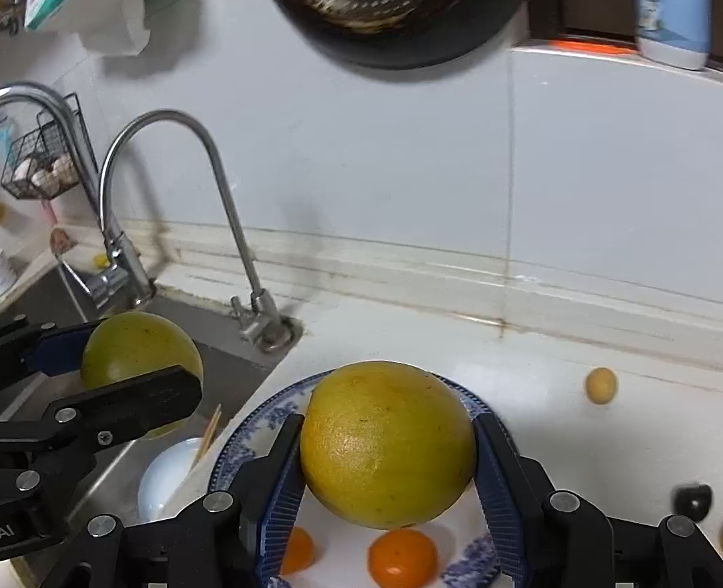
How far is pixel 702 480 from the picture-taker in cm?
19.9

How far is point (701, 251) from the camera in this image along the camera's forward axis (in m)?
0.247

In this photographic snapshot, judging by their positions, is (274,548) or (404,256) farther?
(404,256)

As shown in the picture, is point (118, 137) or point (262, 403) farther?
point (262, 403)

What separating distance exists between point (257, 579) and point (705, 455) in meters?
0.326

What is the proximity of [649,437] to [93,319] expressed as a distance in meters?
0.710

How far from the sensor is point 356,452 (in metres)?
0.093

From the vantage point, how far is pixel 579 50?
0.751ft

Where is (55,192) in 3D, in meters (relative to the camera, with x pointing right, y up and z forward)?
(-0.512, 0.173, 0.532)

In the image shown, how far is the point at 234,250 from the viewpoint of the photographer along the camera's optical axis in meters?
0.504

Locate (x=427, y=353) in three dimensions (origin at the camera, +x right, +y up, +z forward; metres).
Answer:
(0.058, -0.052, 0.360)

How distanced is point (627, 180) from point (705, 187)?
0.219 ft

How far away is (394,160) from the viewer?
0.347 meters

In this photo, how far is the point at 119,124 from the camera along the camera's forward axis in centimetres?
49.8

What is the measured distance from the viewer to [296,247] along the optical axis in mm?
459

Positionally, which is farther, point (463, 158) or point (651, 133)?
point (463, 158)

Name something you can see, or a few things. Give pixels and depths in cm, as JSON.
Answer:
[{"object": "yellow citrus fruit", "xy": [388, 444], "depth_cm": 9.2}, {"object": "small white bowl", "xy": [171, 478], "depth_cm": 28.9}]

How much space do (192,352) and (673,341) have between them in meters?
0.368
